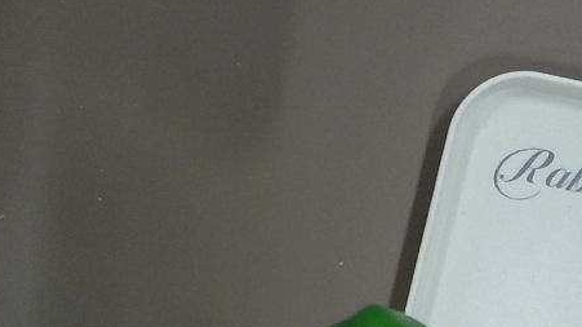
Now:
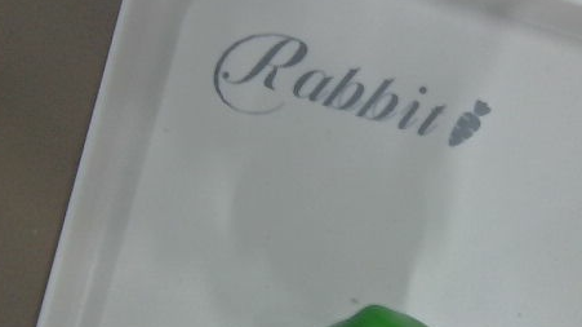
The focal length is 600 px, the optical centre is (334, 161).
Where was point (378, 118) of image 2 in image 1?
out of view
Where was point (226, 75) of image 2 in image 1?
[502, 176]
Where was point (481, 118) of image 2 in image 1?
out of view
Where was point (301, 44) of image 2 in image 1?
[550, 153]
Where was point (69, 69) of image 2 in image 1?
[400, 180]
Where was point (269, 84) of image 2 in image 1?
[529, 180]
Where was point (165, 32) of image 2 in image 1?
[464, 154]
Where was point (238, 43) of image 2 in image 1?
[509, 156]
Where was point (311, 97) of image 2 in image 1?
[557, 186]
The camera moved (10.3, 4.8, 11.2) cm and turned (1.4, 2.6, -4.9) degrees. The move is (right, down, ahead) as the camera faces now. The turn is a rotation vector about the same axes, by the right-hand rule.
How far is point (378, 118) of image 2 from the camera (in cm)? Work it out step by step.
In image 1: out of view, so can't triangulate
Depth ≈ 19.2 cm
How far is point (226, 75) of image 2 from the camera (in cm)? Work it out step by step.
In image 1: (502, 176)
Lens distortion: small
With the camera's turn undone = (502, 176) rotated by (-1.4, -2.6, 4.9) degrees = (471, 203)
Parallax in x = 471 − 226 = 245 px
Pixels from centre = 471 − 334 = 137 px
Depth = (focal length × move right − pixels from centre × move ahead) / parallax = (600 × 10.3 − 137 × 11.2) / 245 = (6180 − 1534.4) / 245 = 4645.6 / 245 = 19.0 cm
